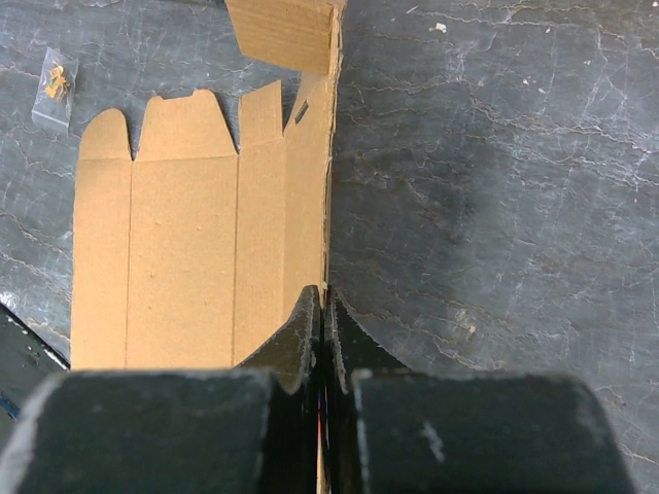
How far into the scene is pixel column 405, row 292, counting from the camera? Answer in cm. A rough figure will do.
26 cm
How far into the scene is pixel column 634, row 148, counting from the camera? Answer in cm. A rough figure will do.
23 cm
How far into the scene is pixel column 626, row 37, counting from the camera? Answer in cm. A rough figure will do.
23 cm
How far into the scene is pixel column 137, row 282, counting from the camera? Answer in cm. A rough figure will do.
30 cm
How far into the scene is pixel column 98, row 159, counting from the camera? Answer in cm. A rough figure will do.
32 cm
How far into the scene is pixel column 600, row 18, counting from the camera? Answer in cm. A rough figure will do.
23 cm
